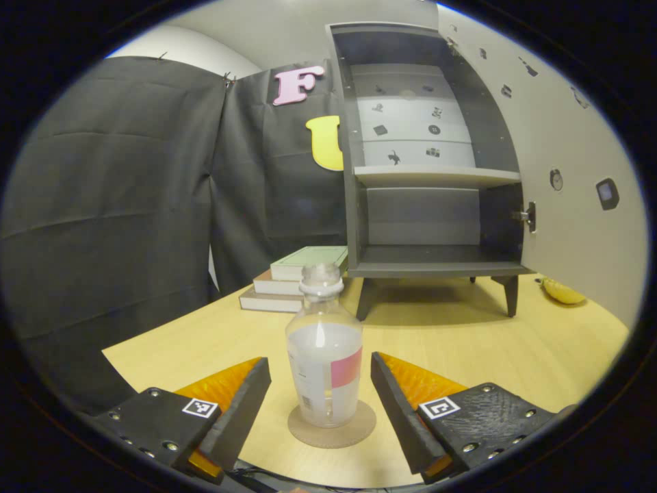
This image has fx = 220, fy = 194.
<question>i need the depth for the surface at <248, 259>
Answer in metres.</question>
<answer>The surface at <248, 259> is at a depth of 1.051 metres.</answer>
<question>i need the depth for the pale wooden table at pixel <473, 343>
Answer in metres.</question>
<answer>The pale wooden table at pixel <473, 343> is at a depth of 0.305 metres.</answer>
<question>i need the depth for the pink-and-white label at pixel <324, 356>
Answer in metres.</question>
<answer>The pink-and-white label at pixel <324, 356> is at a depth of 0.127 metres.</answer>
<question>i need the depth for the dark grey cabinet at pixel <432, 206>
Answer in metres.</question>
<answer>The dark grey cabinet at pixel <432, 206> is at a depth of 0.618 metres.</answer>
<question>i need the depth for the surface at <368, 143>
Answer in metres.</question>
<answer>The surface at <368, 143> is at a depth of 0.655 metres.</answer>
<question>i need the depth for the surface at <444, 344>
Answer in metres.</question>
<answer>The surface at <444, 344> is at a depth of 0.324 metres.</answer>
